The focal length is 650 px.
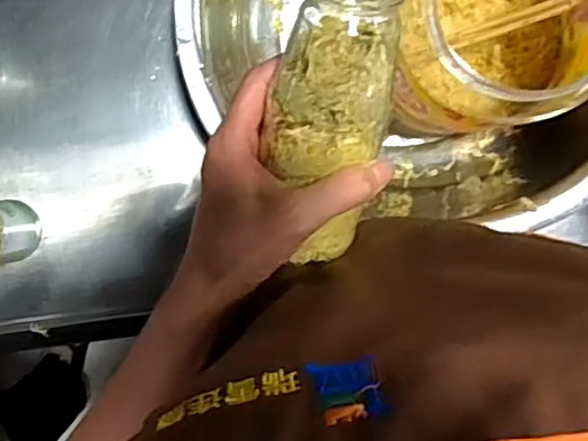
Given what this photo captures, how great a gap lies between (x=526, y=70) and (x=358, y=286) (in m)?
0.34

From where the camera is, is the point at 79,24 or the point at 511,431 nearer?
the point at 511,431

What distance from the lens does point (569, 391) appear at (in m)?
0.20

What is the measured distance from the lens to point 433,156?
65.1 centimetres

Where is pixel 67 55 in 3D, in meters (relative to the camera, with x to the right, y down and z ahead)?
(-0.232, -0.169, 0.630)

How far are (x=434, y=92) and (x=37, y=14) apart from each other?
0.41 m

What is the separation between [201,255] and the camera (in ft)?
1.12

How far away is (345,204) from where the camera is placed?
1.084ft

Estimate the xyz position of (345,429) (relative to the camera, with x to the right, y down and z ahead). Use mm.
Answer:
(14, 63, 203)

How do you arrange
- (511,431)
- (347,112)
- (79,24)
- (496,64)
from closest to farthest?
(511,431), (347,112), (496,64), (79,24)

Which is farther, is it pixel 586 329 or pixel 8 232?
pixel 8 232

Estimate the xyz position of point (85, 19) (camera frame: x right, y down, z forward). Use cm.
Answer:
(-21.2, -20.5, 62.9)

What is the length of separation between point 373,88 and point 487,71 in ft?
0.80

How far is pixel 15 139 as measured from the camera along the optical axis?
2.114 feet

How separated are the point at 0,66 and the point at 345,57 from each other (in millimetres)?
472

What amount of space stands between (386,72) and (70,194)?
0.43 metres

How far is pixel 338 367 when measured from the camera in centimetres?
22.3

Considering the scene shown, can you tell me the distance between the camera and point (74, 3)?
626mm

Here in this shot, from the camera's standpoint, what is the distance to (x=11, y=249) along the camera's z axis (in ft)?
1.92

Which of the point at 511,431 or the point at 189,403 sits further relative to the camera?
the point at 189,403

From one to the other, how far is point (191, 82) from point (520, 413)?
15.96 inches

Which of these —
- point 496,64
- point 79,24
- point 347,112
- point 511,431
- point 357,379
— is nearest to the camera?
point 511,431

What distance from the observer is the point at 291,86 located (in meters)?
0.32
